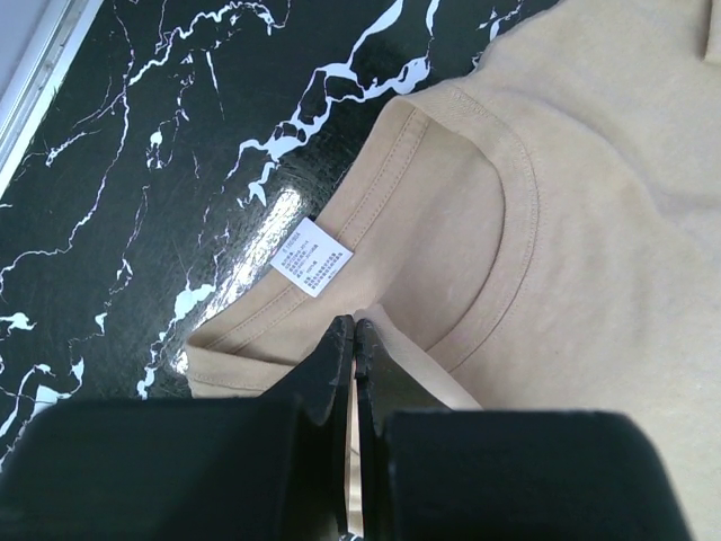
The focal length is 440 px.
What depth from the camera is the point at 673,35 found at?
20.3 cm

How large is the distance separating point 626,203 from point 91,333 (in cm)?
29.3

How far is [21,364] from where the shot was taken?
24.8 cm

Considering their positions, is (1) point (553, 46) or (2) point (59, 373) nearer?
(1) point (553, 46)

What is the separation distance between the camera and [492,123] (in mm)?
199

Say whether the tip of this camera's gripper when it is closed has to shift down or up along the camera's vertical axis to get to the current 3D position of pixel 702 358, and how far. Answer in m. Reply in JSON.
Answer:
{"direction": "down", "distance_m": 0.026}

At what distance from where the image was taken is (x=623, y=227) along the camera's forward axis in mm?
221

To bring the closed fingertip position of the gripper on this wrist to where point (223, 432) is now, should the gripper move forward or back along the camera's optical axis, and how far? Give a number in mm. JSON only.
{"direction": "back", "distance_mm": 116}

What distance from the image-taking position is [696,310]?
22.8 centimetres

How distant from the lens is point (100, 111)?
21.9 centimetres

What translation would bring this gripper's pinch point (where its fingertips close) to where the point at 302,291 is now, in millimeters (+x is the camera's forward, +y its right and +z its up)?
(82, -29, 11)

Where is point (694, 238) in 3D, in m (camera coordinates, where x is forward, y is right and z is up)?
(0.221, 0.169, 0.018)

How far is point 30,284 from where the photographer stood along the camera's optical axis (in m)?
0.238

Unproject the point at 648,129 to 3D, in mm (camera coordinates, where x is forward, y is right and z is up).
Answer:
(212, 140, 71)

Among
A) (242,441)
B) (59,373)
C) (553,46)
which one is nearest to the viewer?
(242,441)

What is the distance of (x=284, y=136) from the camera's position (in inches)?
8.60

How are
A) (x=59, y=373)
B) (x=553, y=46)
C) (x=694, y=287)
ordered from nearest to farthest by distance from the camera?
(x=553, y=46) → (x=694, y=287) → (x=59, y=373)

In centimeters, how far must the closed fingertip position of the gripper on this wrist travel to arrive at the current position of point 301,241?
8.6

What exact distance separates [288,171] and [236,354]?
102 millimetres

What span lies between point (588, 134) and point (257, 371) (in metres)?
0.204

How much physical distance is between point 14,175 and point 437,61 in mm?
224

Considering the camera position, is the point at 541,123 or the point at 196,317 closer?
the point at 541,123

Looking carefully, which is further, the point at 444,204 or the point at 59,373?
the point at 59,373

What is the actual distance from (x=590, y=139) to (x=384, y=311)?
13.2 cm

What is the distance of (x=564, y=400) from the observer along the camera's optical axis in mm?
241

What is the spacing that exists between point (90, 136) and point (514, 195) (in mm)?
217

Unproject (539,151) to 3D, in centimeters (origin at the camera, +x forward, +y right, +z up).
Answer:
(21.2, 8.6, 6.0)
